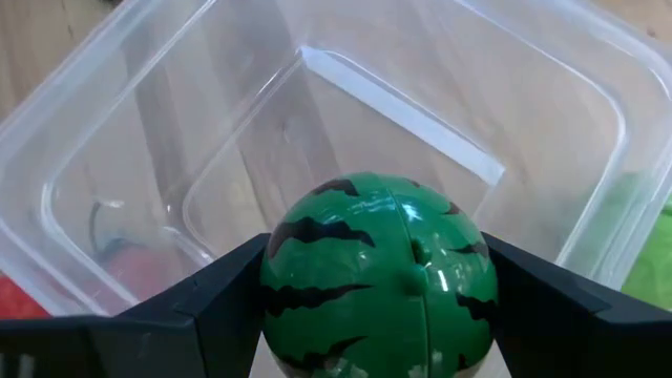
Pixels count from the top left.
3D distance between the spot at pixel column 507, row 259 and the ball at column 285, row 284 (m)	0.054
shallower of the spot at pixel column 123, row 95 and the ball at column 285, row 284	ball at column 285, row 284
the spot at pixel column 507, row 259 depth estimate (m)	0.084
more distant of the spot at pixel column 223, row 107 / the spot at pixel column 405, row 315	spot at pixel column 223, row 107
the spot at pixel column 143, row 249 camera range (m)	0.160
distance from camera to the spot at pixel column 474, row 149 (m)	0.172
the spot at pixel column 576, row 121 depth value (m)	0.176
straight-line distance the spot at pixel column 123, row 95 to the spot at pixel column 143, row 249 (m)	0.082
